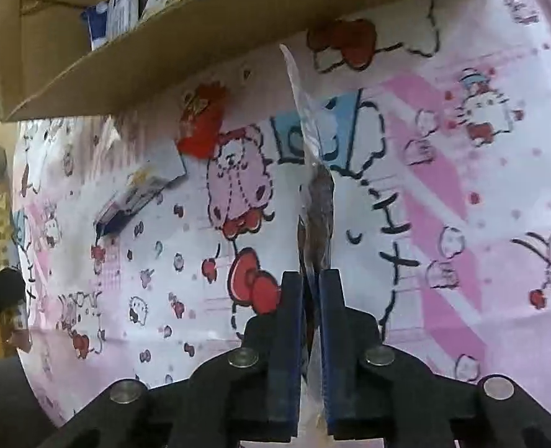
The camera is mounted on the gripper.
Comparing pixel <326, 80> and pixel <448, 213>, the more distant object is pixel <326, 80>.
Pixel <97, 337> and pixel <456, 81> differ in depth, and the closer of them is pixel <456, 81>.
Comparing pixel <92, 279> and pixel <173, 271>, the more distant object is pixel <92, 279>.
Pixel <172, 29> sits 143 millimetres from the camera.
From pixel <97, 337> to pixel <92, 279> it is 44 millimetres.
